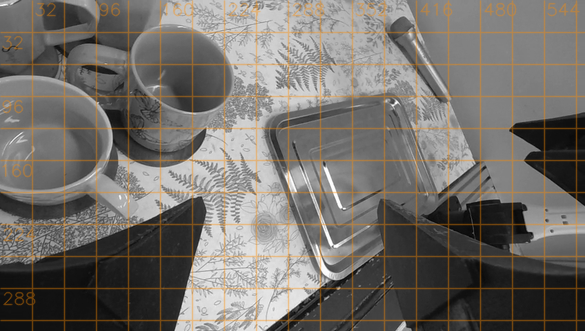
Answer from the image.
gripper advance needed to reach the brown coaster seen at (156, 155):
6in
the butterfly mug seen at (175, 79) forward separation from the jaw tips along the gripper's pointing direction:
8in
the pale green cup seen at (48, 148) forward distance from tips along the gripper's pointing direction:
4in
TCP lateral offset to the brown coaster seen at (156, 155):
Left by 6in
